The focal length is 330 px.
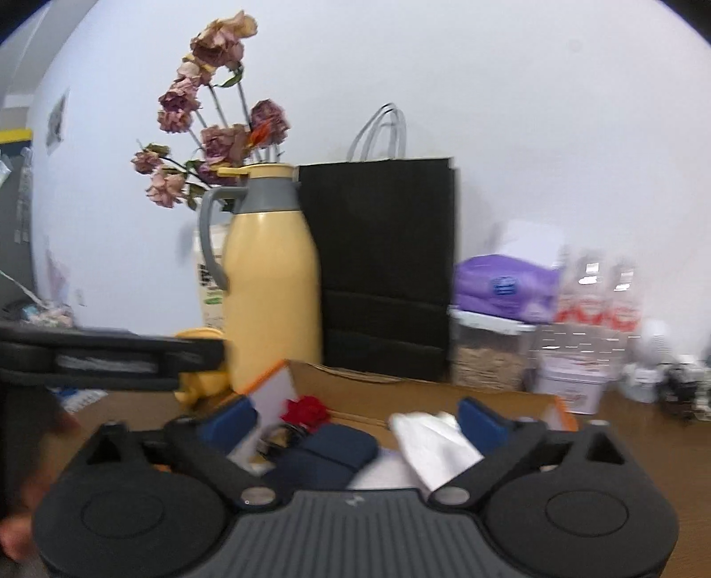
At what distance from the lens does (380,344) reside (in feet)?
1.647

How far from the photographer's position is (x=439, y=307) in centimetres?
44.9

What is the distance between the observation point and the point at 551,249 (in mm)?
396

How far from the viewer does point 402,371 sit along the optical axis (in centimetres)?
49.5

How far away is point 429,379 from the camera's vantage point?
1.574 ft

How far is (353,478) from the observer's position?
0.853 feet

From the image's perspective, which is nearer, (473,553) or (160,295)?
(473,553)

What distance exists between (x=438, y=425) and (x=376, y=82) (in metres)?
0.567

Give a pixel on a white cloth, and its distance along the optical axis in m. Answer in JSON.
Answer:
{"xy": [431, 440], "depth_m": 0.208}

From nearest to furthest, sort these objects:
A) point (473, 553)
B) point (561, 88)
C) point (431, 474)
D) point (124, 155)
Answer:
point (473, 553), point (431, 474), point (561, 88), point (124, 155)

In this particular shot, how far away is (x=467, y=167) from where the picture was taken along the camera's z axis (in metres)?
0.478

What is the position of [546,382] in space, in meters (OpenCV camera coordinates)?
(0.261, 0.085, 0.396)

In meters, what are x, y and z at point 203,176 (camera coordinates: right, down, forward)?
(-0.233, -0.220, 0.431)

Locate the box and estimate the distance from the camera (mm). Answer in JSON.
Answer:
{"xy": [401, 390], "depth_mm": 365}

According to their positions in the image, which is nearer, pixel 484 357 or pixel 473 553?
pixel 473 553

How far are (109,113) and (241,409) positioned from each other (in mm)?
1397

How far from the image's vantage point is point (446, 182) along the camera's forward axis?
1.284ft

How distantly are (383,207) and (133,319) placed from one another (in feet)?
3.246

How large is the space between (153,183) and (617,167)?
0.763m
